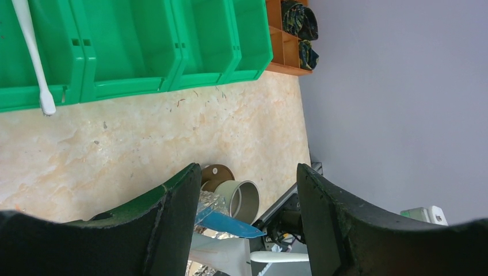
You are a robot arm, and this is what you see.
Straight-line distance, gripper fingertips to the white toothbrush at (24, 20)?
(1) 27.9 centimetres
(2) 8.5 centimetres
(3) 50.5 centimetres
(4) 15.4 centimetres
(1)
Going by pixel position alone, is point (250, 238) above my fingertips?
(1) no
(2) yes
(1)
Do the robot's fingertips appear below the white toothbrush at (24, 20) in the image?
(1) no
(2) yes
(2)
